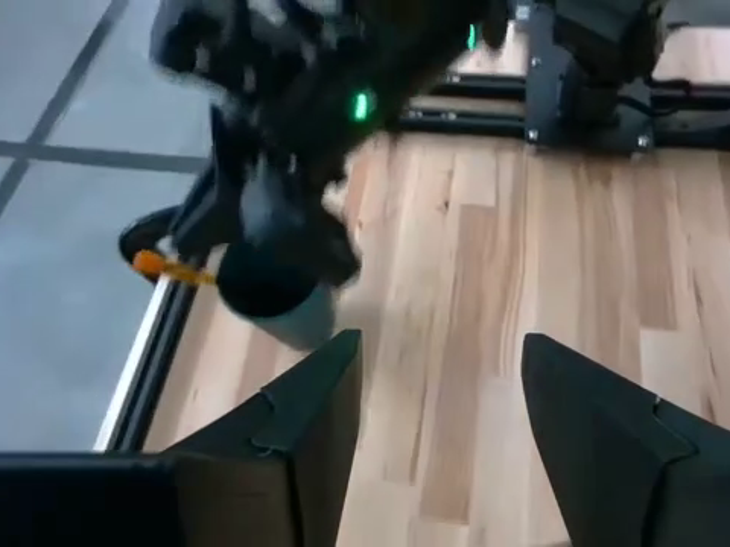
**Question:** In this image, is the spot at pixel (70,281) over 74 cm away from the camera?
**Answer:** yes

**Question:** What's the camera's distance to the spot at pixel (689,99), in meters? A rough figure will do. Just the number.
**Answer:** 0.49

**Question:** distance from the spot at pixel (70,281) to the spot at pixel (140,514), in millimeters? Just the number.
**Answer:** 1757

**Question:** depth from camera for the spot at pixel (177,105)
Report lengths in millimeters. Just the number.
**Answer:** 1860

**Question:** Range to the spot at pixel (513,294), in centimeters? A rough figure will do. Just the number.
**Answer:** 44

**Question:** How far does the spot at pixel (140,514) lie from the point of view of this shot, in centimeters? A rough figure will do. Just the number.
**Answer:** 4

